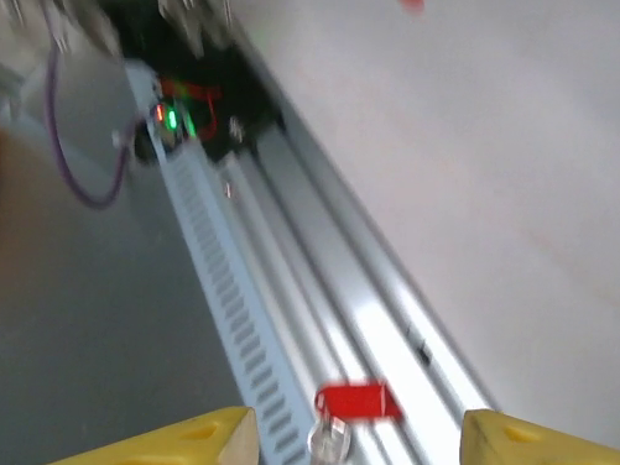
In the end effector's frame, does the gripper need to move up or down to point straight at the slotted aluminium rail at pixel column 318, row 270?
down
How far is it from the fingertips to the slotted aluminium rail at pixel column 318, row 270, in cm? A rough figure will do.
22 cm
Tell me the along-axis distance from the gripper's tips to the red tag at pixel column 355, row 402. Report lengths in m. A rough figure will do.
0.13 m
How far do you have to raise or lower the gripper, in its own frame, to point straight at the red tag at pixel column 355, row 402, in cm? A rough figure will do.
down 12 cm
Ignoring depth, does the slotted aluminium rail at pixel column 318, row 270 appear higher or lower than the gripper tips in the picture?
higher
